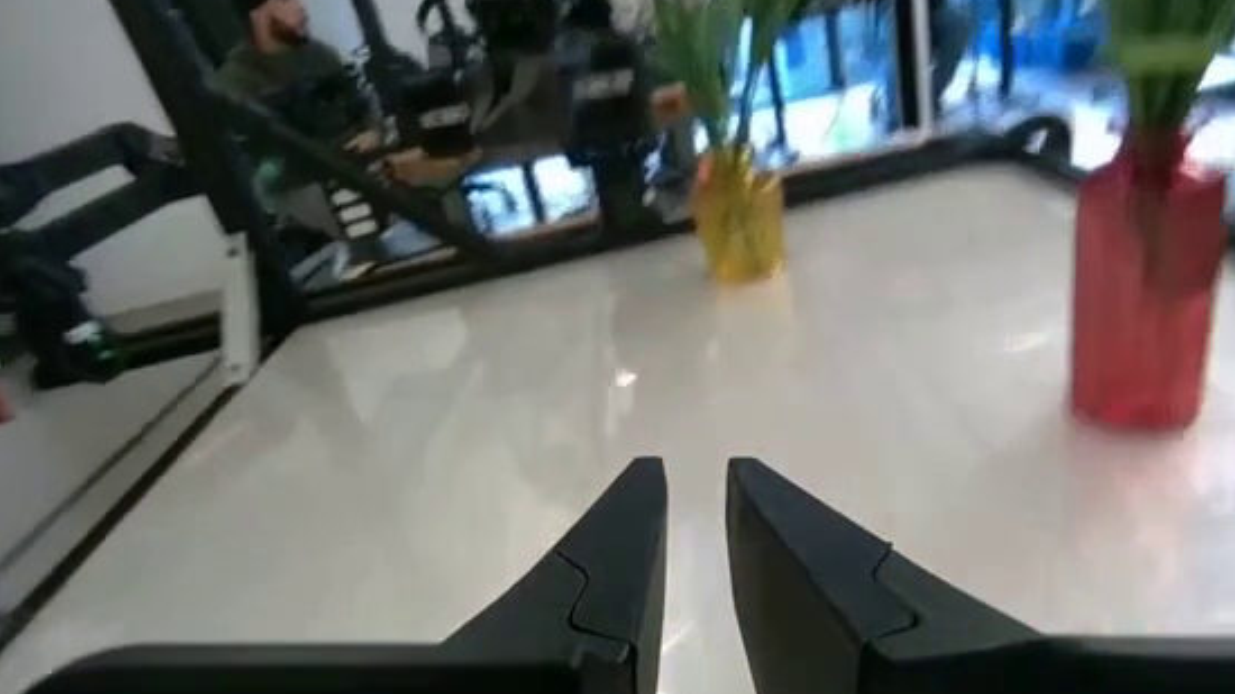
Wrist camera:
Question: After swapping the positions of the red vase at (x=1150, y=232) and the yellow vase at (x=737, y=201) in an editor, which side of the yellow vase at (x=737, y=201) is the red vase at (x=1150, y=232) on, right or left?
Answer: Left.

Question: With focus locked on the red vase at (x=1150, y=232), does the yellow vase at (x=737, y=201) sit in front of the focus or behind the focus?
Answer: Behind the focus.

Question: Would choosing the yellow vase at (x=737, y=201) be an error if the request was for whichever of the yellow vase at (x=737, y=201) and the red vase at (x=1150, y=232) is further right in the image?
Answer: Yes.

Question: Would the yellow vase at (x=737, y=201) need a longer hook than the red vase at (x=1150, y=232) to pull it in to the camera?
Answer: Yes.

